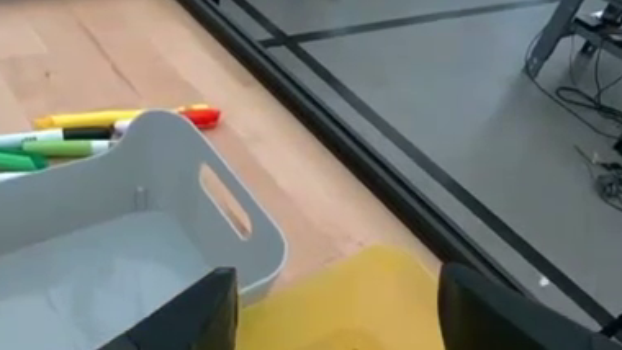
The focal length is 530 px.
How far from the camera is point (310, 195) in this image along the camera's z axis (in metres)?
0.407

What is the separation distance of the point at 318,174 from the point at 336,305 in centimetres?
14.2

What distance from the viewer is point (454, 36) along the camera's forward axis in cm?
276.6

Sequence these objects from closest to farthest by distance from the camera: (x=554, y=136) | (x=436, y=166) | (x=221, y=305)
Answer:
(x=221, y=305) < (x=436, y=166) < (x=554, y=136)

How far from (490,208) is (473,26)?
4.679 feet

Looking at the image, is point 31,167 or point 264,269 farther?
point 31,167

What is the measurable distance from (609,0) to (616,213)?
0.969 meters

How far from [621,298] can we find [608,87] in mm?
1378

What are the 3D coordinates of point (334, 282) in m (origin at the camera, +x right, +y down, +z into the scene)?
(0.012, 0.059, 0.288)

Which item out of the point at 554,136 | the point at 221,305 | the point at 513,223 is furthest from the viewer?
the point at 554,136

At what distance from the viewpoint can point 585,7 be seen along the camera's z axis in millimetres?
2620

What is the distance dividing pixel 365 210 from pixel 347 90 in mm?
1807

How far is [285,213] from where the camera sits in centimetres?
38.8

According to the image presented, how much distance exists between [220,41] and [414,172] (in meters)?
1.404

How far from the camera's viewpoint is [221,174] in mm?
294

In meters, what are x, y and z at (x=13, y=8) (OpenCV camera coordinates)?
(-0.291, -0.163, 0.507)

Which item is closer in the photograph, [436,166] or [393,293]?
[393,293]

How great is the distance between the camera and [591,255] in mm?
1765

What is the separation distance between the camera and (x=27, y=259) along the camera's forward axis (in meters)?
0.304

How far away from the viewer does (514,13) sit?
3.156 m

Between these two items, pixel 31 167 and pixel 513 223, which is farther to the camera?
pixel 513 223

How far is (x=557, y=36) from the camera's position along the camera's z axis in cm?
250.0

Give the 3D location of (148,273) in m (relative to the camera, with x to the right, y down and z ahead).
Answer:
(-0.100, 0.061, 0.318)
